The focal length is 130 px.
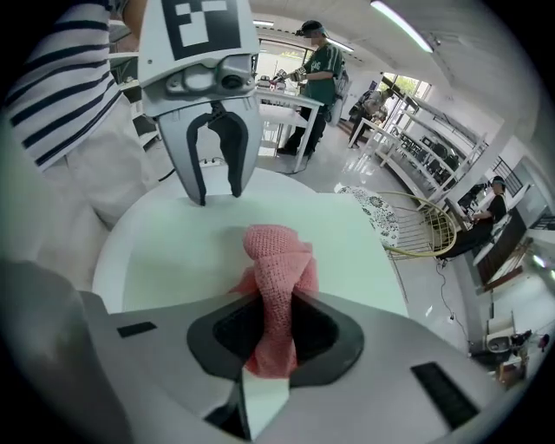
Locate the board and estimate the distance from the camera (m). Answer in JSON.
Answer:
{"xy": [191, 251], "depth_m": 0.117}

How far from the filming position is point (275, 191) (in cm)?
26.7

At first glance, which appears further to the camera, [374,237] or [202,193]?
[374,237]

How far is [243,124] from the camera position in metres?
0.116

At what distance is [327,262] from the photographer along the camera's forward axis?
0.136 m

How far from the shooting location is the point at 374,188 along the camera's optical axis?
5.846 ft

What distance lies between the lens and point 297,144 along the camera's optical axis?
1640mm

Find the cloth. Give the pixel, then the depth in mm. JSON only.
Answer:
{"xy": [276, 259], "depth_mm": 96}

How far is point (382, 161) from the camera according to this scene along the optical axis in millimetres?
2456

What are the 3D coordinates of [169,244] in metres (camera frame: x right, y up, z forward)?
(-0.116, -0.023, 0.117)

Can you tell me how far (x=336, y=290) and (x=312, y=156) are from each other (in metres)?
2.097

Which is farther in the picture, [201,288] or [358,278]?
[358,278]

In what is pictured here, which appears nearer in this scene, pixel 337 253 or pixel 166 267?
pixel 166 267

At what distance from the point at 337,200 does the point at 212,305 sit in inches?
7.95

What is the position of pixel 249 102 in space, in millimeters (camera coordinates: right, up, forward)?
(-30, 125, 107)

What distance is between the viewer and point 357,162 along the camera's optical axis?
7.132ft

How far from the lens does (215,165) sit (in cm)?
128.9

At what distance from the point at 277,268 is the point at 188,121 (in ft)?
0.480

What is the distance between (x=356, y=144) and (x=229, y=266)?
12.429 ft
